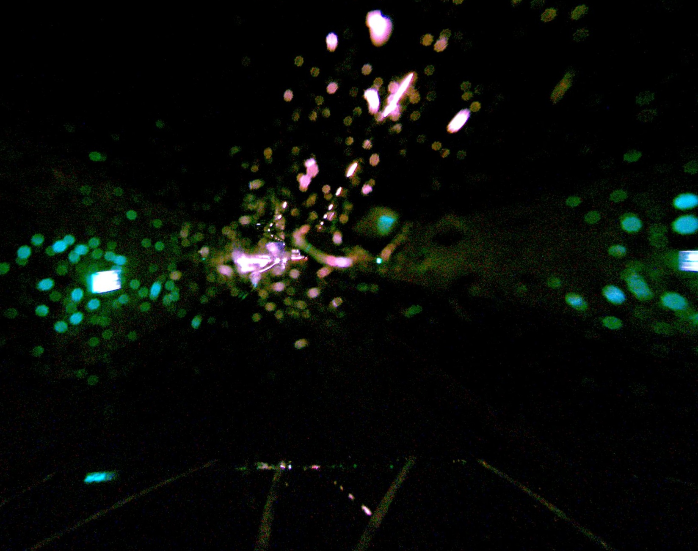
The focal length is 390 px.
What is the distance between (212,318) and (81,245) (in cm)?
612

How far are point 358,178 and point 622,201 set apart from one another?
28.3ft

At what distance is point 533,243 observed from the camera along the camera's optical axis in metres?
11.4

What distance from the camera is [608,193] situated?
885cm

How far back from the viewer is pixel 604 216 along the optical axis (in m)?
8.98

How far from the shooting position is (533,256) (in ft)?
37.3

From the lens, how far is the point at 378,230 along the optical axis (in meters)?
32.2

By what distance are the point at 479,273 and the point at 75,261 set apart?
12533 mm

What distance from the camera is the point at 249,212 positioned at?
2702 centimetres

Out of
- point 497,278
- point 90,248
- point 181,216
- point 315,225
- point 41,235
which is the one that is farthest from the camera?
point 315,225

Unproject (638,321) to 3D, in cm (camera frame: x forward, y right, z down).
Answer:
(827, 522, 83)

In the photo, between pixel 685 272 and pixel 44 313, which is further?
pixel 685 272

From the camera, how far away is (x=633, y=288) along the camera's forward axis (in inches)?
328

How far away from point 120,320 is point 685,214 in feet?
31.6

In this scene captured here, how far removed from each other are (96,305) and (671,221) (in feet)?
31.3

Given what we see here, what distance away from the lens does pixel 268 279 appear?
103 feet

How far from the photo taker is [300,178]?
15955mm

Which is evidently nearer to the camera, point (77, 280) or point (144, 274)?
point (77, 280)

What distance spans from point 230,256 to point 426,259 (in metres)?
9.98

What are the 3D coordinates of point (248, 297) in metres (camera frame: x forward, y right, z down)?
(16.75, -4.65, 1.00)

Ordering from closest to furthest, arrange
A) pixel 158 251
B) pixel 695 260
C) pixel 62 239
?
pixel 62 239
pixel 695 260
pixel 158 251

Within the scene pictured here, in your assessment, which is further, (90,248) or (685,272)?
(685,272)

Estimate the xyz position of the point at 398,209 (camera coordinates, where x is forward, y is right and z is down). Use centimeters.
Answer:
(2530, 287, -418)
